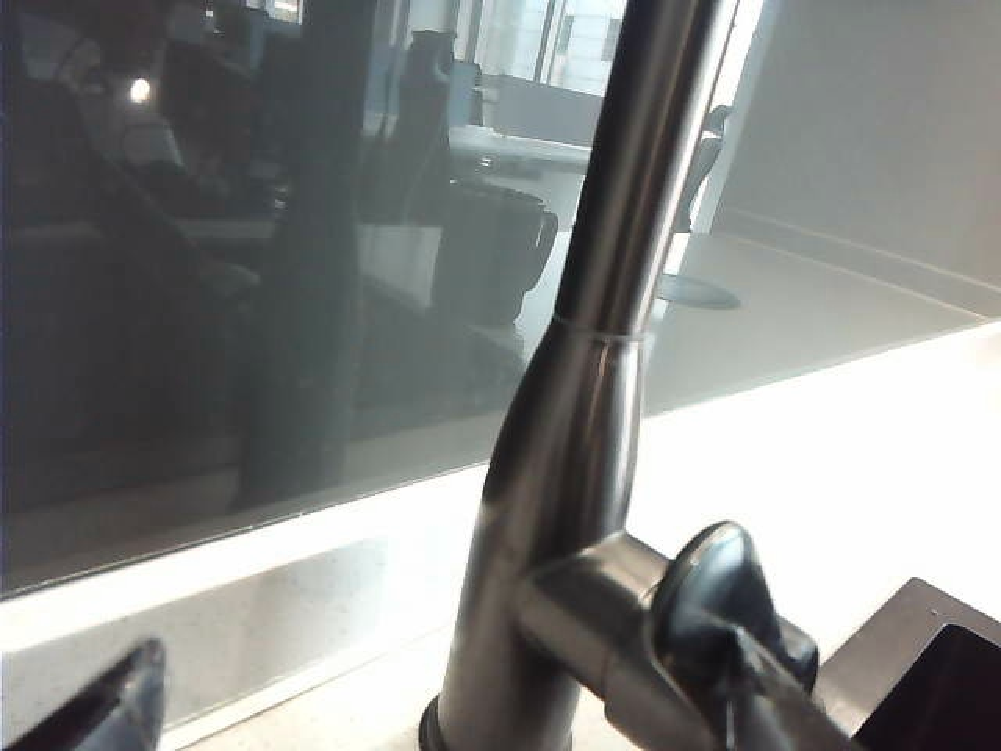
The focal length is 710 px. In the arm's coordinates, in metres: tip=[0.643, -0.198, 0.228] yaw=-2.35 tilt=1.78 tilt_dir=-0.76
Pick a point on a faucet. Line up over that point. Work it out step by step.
Faucet: pixel (571, 606)
Going straight down, the gripper lands: below the image
Gap right in the image: about 0.028 m
Gap up in the image: about 0.070 m
Image right, in the arm's axes = (cos(yaw), sin(yaw)) = (cos(-2.35), sin(-2.35)) = (-0.703, -0.711)
Image up, in the arm's axes = (-sin(yaw), cos(yaw)) = (0.711, -0.703)
Move = gap right * image right + gap up * image up = 0.028 * (-0.703, -0.711) + 0.070 * (0.711, -0.703) = (0.030, -0.069) m
Target = tip + move = (0.643, -0.198) + (0.030, -0.069) = (0.673, -0.267) m
Length of the move = sqrt(0.030^2 + (-0.069)^2) = 0.075 m
Lined up before moving (within 0.02 m)? 0.075 >= 0.02, so no
